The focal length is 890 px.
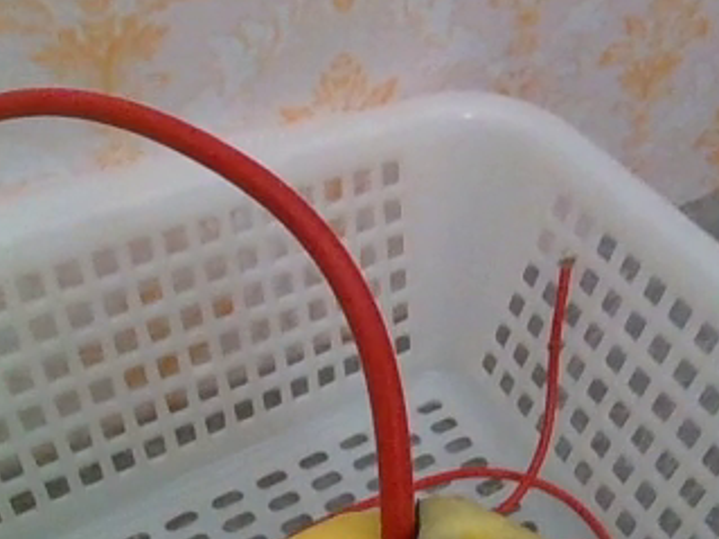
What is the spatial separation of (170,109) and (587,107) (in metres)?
0.173

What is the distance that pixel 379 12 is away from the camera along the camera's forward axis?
268mm

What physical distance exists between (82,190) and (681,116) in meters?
0.261

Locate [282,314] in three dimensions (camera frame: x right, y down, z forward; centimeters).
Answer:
(-2.5, 1.5, 29.7)

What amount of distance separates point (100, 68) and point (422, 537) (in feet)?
0.613

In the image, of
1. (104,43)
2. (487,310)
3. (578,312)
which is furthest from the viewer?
(487,310)

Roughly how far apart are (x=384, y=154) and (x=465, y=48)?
0.048m

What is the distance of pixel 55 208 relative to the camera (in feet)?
0.809

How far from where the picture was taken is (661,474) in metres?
0.261

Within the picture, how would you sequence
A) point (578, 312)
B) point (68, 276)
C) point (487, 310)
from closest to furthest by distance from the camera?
point (68, 276), point (578, 312), point (487, 310)

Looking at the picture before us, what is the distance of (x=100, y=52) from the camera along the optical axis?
0.233 m

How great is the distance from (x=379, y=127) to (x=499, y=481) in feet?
0.414

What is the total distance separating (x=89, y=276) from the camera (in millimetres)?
253

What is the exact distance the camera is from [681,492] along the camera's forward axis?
10.08 inches

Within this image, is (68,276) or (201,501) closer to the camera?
(68,276)

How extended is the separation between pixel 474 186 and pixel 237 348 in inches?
3.72

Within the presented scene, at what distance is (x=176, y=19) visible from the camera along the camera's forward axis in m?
0.237

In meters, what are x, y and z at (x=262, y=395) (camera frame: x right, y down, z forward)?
(-0.032, 0.042, 0.304)

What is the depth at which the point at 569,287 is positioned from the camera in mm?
280

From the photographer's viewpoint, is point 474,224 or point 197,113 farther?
point 474,224

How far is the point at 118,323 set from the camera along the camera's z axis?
265 mm

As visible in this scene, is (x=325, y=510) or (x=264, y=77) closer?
(x=264, y=77)

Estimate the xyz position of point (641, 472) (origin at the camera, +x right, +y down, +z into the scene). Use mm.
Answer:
(85, 61, 266)
